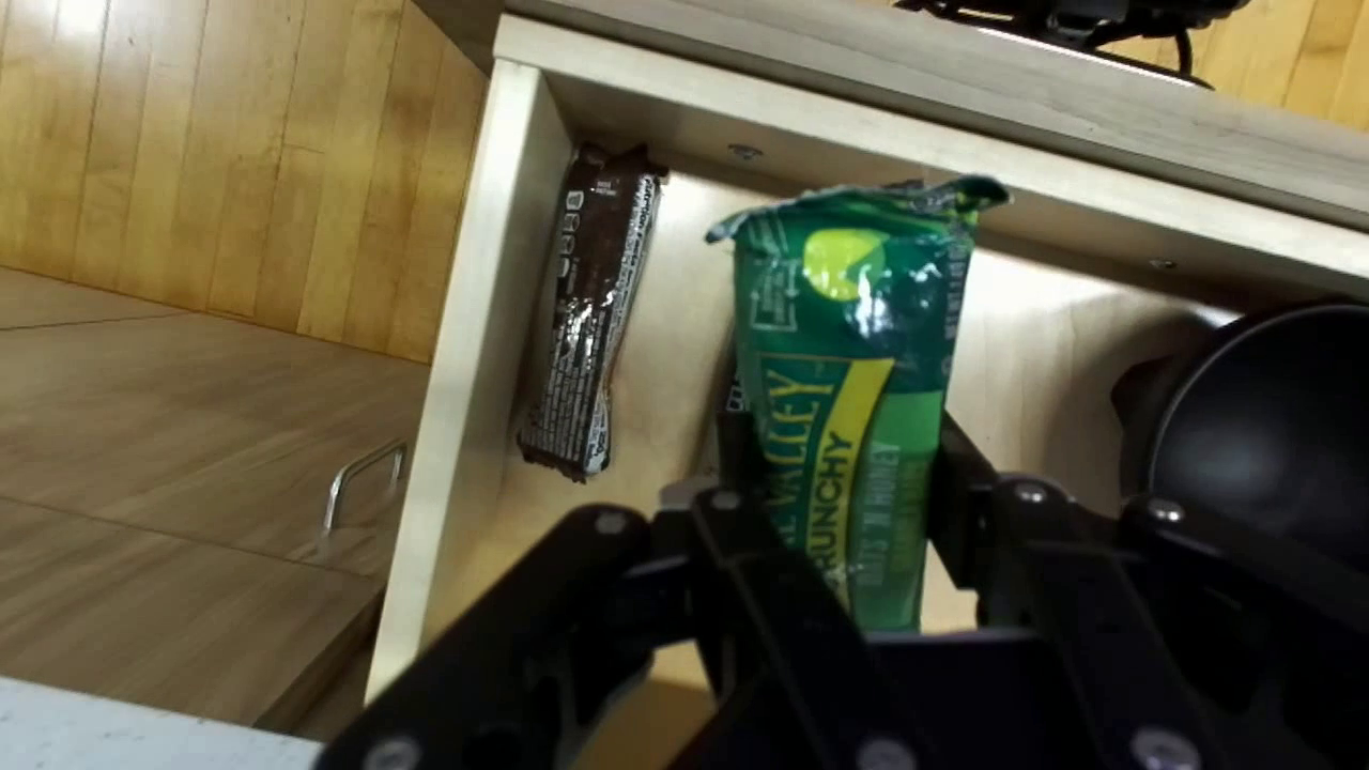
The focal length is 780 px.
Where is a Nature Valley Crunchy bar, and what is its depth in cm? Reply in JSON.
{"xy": [855, 407], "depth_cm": 14.6}
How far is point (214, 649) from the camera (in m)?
0.290
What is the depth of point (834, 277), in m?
0.140
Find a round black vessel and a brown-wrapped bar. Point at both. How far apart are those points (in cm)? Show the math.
Round black vessel: at (1273, 429), depth ~ 29.9 cm
Brown-wrapped bar: at (589, 310), depth ~ 29.5 cm
Difference in the image plane ~ 26.3 cm
Depth difference = 29.9 - 29.5 = 0.4 cm
Distance = sqrt(difference in the image plane**2 + depth difference**2) = sqrt(26.3**2 + 0.4**2) = 26.3 cm
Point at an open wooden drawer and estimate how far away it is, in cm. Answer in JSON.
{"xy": [455, 353], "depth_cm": 23.5}
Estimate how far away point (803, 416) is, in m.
0.147
